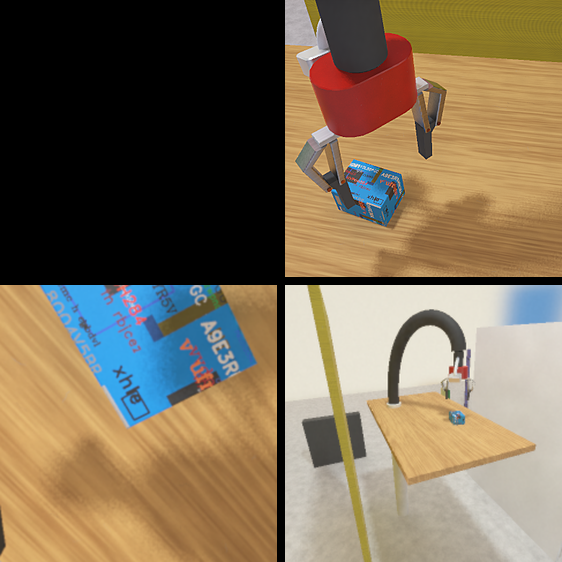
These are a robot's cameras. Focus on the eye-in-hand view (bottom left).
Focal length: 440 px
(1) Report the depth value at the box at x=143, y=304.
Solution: ~16.0 cm
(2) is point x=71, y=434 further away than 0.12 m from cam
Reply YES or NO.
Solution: YES
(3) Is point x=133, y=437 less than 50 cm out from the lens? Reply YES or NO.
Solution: YES
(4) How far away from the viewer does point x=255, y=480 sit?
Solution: ~23.3 cm
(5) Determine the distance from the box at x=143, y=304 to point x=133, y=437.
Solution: ~8.6 cm
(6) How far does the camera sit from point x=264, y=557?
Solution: ~25.1 cm
